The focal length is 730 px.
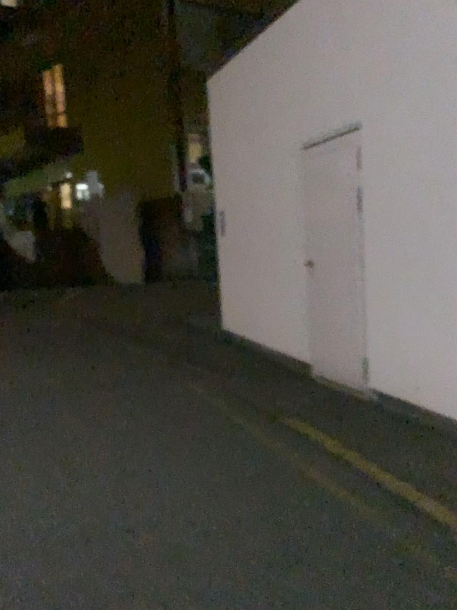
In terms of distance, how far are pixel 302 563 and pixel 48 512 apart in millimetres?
1361

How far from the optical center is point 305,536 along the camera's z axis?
3379mm

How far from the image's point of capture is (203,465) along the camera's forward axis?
4.42 meters

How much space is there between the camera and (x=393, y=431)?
16.1ft

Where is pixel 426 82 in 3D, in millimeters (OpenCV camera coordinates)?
(1238, -1385, 4657)

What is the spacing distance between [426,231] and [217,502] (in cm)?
221

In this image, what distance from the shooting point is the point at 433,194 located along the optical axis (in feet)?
15.2

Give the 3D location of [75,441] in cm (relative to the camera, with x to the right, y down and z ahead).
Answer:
(-105, 93, 492)

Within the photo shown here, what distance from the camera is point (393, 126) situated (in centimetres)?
507

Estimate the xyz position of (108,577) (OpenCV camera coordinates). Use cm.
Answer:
(-50, 113, 297)

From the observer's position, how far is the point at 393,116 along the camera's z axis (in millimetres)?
5068

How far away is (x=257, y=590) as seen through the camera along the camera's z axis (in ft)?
9.41

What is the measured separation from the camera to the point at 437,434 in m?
4.71

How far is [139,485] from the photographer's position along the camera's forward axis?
13.3ft

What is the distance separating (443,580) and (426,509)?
71 centimetres
